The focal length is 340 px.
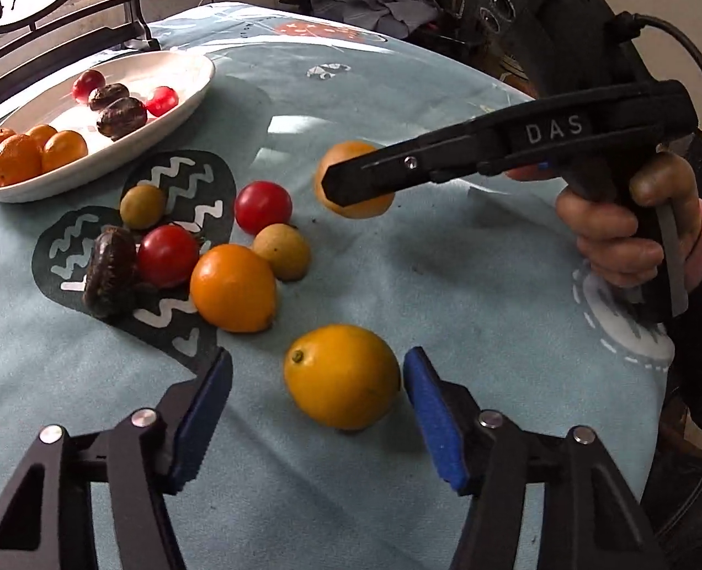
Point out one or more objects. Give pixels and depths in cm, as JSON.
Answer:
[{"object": "orange", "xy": [356, 151], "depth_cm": 14.1}]

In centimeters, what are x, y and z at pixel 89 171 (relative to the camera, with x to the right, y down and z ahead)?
(-16.1, -6.9, 15.6)

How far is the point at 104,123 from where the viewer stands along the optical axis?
18.5cm

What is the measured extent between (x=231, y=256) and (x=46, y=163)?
0.17 meters

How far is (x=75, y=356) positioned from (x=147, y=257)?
0.06m

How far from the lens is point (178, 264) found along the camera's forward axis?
0.14 metres

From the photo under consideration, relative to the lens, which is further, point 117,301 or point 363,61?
point 363,61

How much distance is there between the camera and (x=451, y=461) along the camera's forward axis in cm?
7.1

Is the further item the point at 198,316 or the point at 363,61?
the point at 363,61

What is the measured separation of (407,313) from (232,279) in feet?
0.27

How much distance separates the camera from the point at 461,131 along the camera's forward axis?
0.326 ft

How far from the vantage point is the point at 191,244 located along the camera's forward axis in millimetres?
146

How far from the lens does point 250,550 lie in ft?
0.29

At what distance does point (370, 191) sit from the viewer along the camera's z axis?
5.23 inches

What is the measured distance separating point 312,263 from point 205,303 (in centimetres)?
6.2

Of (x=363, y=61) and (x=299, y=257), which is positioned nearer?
(x=299, y=257)

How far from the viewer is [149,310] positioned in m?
0.14

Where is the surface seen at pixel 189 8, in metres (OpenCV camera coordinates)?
(-0.530, -0.949, 0.770)
